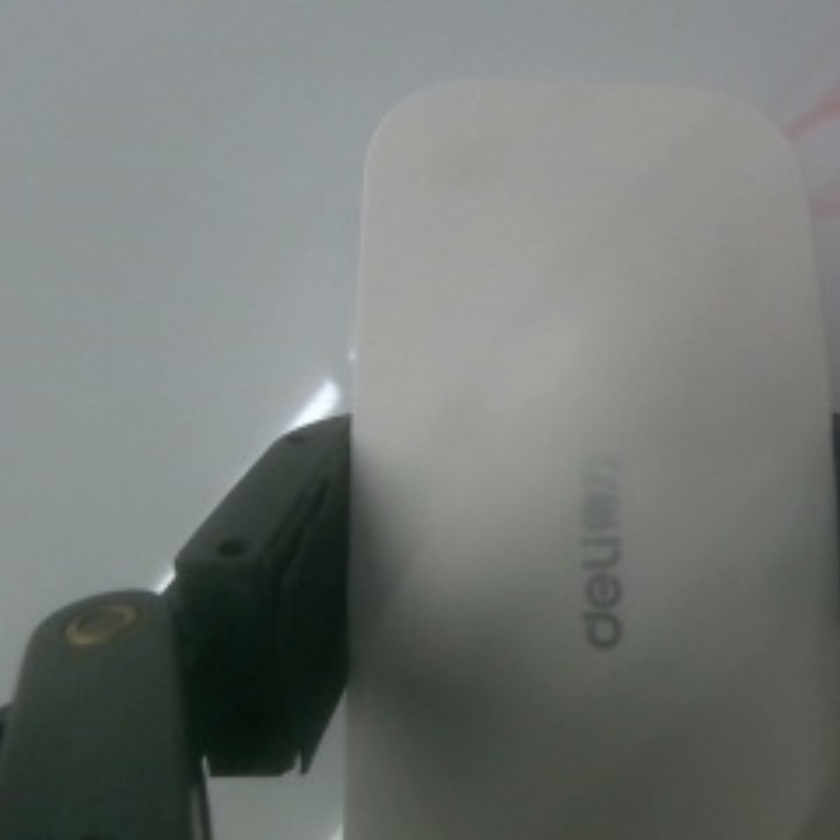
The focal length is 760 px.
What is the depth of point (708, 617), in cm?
8.7
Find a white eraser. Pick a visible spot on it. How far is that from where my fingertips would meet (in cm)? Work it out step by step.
Where the fingertips would meet: at (587, 463), depth: about 11.2 cm
White eraser: at (593, 600), depth: about 8.7 cm
Ahead = object depth - fingertip depth = 8.7 - 11.2 = -2.5 cm
Right of the fingertips: about -0.2 cm
Down from the fingertips: about 1.4 cm
Distance = sqrt(ahead^2 + right^2 + down^2) = sqrt((-2.5)^2 + (-0.2)^2 + 1.4^2) = 2.9 cm
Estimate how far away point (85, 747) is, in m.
0.052
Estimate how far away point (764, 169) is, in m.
0.099
